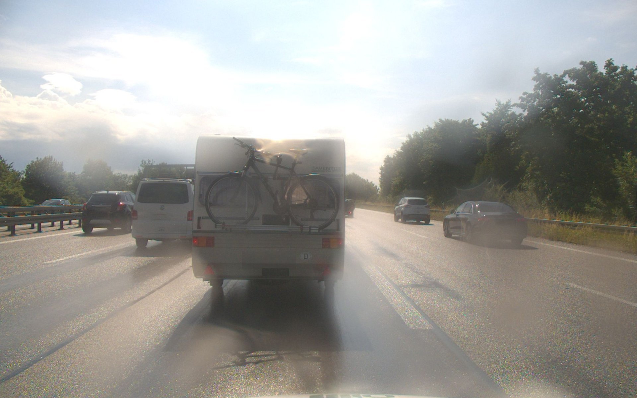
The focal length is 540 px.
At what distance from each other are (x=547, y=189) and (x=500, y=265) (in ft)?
68.3

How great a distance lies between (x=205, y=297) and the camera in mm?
7325

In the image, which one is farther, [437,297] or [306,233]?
[437,297]

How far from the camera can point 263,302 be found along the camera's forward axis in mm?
7410

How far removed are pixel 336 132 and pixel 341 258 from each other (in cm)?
170

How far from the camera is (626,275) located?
11.3 meters

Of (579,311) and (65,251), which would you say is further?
(65,251)

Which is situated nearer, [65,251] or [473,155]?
[65,251]

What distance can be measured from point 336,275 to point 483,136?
43.7 meters

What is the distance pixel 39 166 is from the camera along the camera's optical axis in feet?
247

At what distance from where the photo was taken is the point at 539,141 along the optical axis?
30213 mm

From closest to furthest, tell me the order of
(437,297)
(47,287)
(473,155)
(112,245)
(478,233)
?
(437,297), (47,287), (112,245), (478,233), (473,155)

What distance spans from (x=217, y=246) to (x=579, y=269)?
8.85 meters

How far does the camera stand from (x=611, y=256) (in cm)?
1549

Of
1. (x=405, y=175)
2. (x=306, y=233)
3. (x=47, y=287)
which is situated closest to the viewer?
(x=306, y=233)

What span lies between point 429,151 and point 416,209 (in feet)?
63.7

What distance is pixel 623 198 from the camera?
76.8 ft

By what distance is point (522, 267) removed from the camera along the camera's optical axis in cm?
1242

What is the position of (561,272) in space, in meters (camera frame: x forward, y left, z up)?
(11.60, -5.16, -1.58)

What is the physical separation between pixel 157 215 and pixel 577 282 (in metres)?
10.7

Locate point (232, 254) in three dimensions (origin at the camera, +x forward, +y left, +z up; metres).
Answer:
(7.31, 1.24, -0.77)

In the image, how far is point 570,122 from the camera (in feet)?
104

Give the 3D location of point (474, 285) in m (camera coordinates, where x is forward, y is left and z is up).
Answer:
(9.59, -2.71, -1.53)
